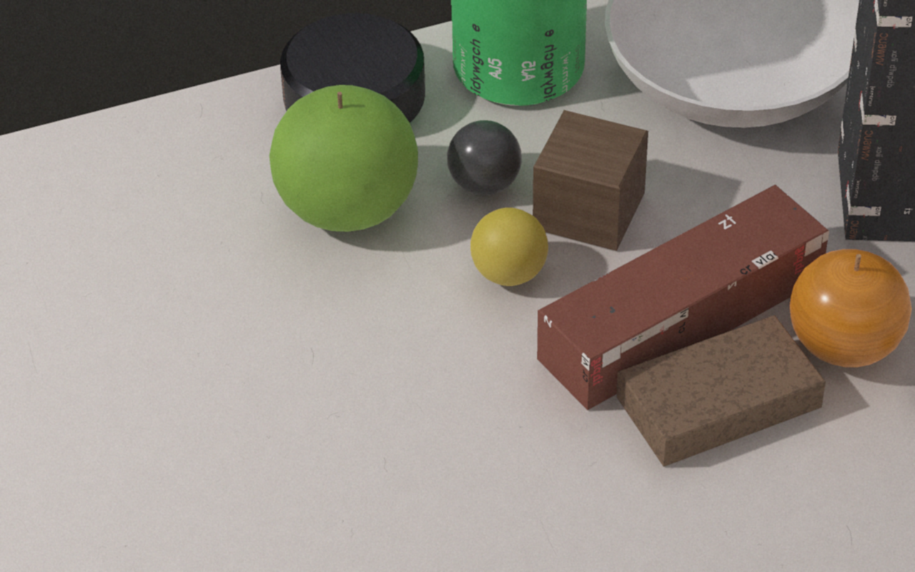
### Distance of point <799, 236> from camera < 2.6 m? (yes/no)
yes

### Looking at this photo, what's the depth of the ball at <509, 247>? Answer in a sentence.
It's about 1.2 m away.

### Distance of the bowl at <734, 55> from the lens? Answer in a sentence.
I'd estimate 1.4 m.

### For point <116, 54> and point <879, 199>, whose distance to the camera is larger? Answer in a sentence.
Point <116, 54> is the more distant one.

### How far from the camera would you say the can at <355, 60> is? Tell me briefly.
Looks like 1.4 m.

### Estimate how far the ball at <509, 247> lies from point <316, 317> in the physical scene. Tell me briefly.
Estimated: 0.1 m.

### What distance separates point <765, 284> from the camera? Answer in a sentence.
The depth is 1.2 m.

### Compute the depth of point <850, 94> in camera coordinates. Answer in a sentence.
It's roughly 1.3 m from the lens.

